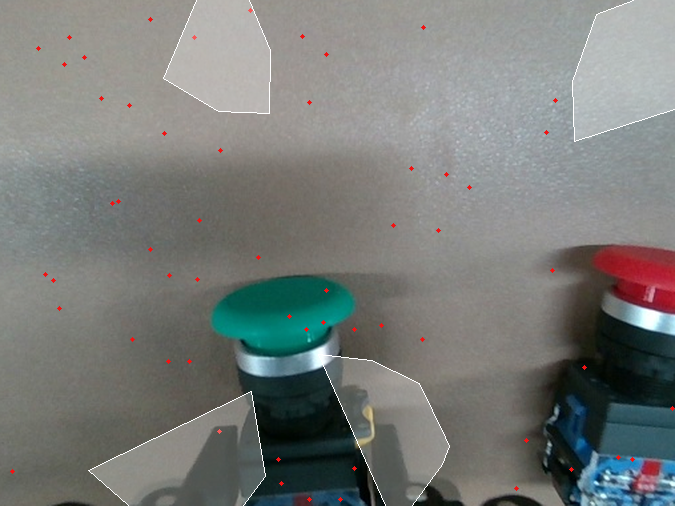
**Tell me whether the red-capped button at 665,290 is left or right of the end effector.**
right

